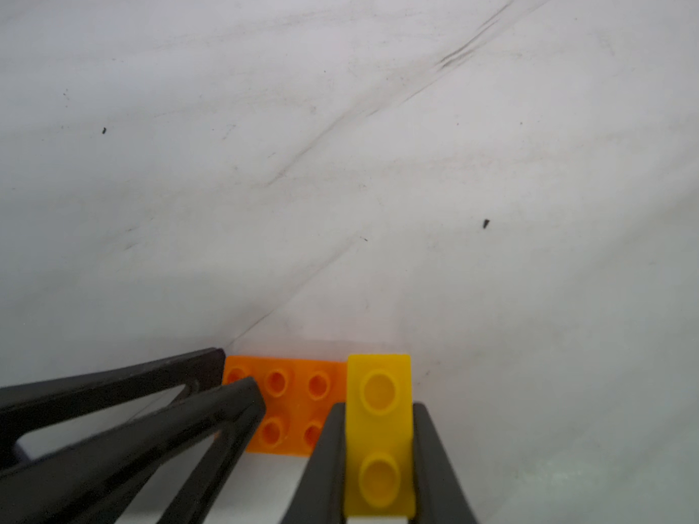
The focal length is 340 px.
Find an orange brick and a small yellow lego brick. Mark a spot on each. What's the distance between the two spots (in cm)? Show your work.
Orange brick: at (302, 386), depth: about 11.9 cm
Small yellow lego brick: at (380, 492), depth: about 7.5 cm
Difference in the image plane: about 2.7 cm
Depth difference = 11.9 - 7.5 = 4.4 cm
Total distance = sqrt(difference in the image plane^2 + depth difference^2) = sqrt(2.7^2 + 4.4^2) = 5.2 cm
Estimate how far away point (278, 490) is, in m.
0.13
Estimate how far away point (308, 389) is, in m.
0.12
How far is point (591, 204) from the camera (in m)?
0.15
